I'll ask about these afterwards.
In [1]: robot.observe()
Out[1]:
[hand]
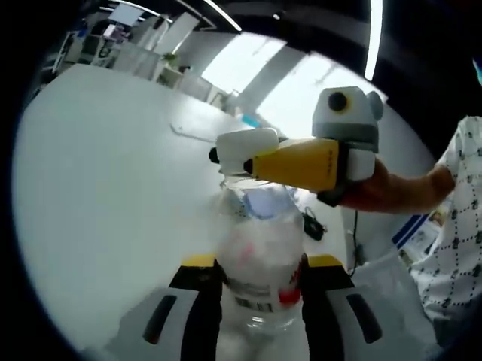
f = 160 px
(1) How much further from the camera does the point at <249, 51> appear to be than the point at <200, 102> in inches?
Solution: 74.8
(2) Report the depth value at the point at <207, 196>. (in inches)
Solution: 10.2
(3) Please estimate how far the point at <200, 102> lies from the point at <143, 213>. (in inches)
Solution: 35.9
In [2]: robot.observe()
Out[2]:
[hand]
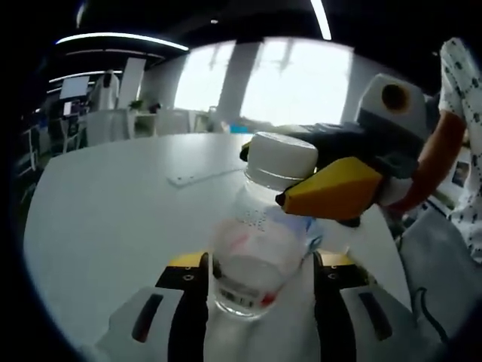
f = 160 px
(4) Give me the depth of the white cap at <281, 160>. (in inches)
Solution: 2.7
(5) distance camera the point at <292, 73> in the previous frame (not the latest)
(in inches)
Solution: 96.9
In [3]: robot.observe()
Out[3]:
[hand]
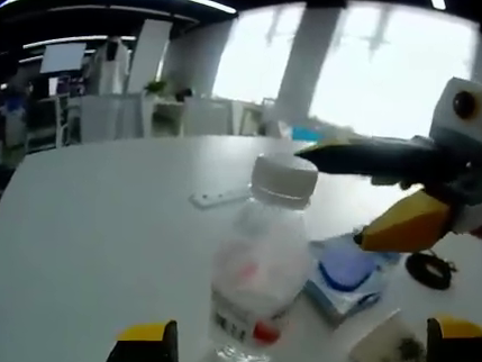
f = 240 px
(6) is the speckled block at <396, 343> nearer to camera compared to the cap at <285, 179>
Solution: no
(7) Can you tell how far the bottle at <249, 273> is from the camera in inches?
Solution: 4.5
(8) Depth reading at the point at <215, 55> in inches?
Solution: 162.9
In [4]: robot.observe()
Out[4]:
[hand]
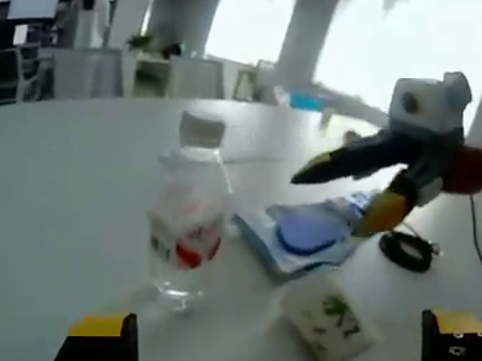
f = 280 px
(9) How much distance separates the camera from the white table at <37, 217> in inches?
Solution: 11.6
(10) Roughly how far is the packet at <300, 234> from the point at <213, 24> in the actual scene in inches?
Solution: 176.9
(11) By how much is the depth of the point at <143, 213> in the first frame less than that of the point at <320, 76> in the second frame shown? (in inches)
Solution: 72.4
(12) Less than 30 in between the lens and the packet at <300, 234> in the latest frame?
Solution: yes
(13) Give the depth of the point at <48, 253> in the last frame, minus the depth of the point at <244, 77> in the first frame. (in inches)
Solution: -103.0
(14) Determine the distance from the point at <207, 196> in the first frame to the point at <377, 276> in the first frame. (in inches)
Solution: 18.7
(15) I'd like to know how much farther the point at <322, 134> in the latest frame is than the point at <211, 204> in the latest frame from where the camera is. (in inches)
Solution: 34.8
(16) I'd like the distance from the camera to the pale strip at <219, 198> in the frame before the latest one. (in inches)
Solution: 19.0
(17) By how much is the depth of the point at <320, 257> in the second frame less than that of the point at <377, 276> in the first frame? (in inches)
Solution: 7.5
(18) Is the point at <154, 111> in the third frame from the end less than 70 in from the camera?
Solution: no
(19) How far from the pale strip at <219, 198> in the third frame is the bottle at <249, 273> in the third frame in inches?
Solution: 14.6
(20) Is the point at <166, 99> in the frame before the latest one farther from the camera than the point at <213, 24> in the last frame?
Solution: no
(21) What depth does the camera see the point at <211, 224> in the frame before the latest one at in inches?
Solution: 15.3
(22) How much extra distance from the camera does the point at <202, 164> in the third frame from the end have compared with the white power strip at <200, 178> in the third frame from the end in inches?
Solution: 4.0
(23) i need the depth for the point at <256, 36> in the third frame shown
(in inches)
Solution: 136.2
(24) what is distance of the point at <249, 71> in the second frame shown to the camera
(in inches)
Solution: 97.5
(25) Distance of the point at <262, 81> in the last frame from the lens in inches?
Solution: 78.9
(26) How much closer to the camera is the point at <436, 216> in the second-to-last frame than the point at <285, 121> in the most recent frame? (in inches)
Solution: 40.5
